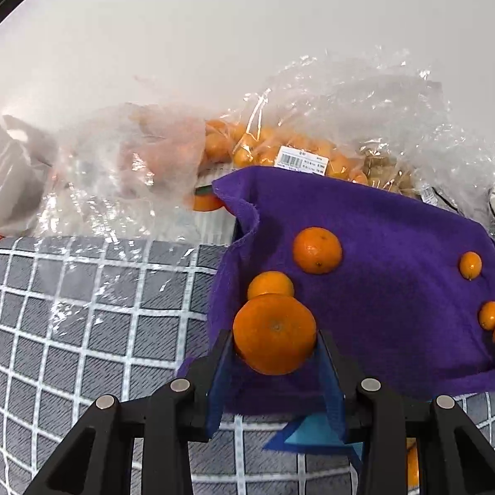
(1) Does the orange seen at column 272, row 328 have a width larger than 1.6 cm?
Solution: yes
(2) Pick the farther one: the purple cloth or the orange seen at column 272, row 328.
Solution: the purple cloth
